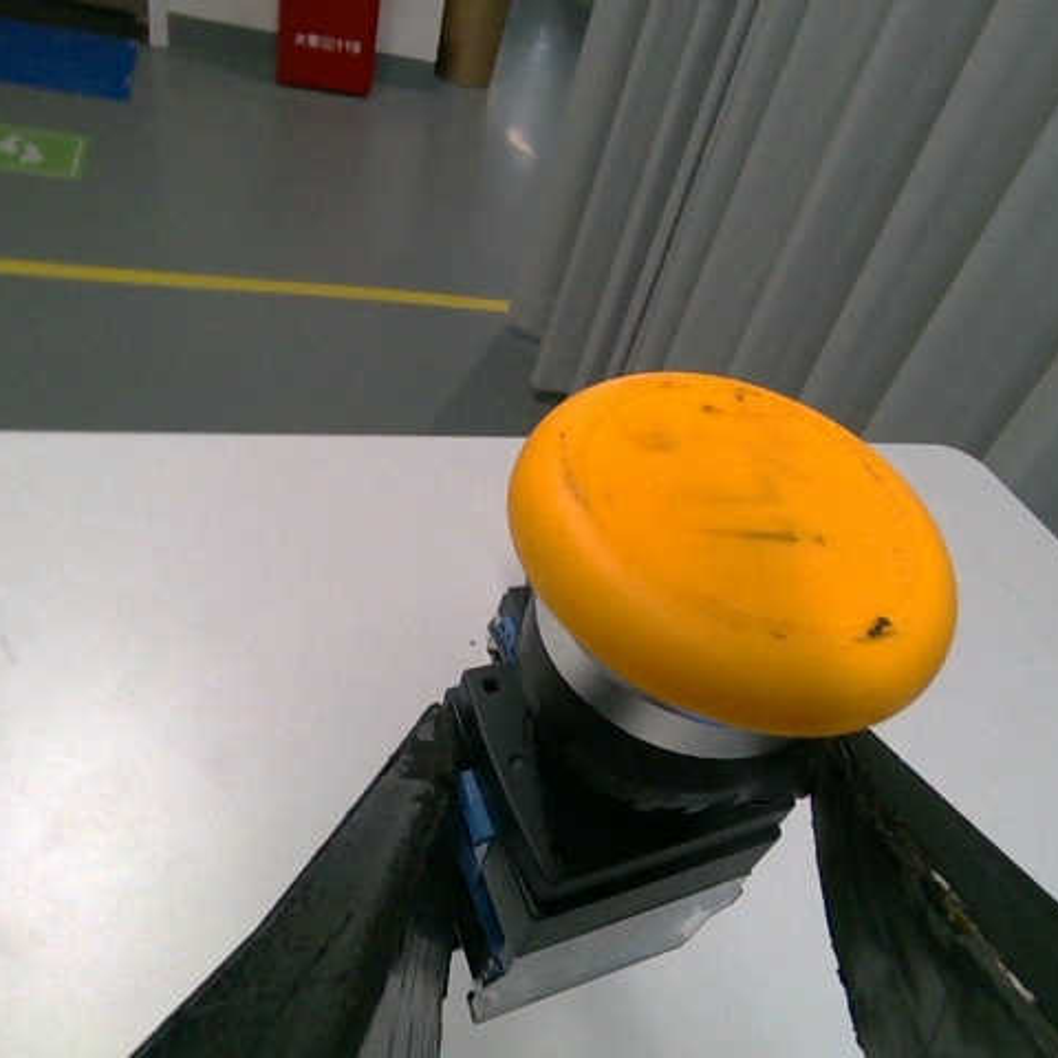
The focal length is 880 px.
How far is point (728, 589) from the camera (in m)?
0.065
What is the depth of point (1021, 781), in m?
0.393
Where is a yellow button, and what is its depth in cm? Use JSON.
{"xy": [728, 538], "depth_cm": 6.9}
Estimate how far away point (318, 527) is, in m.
0.394
